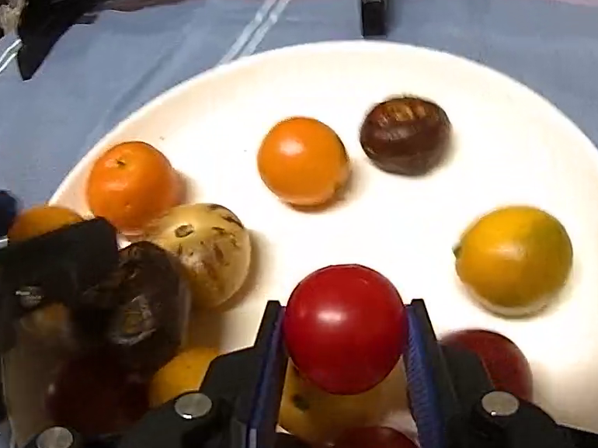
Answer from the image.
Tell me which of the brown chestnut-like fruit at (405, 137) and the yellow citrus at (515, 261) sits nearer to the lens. yellow citrus
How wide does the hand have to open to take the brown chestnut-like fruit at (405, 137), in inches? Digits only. 1.5
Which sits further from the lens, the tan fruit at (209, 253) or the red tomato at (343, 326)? tan fruit
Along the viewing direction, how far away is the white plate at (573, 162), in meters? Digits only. 0.178
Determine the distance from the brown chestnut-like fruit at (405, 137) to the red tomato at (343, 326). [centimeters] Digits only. 11.7
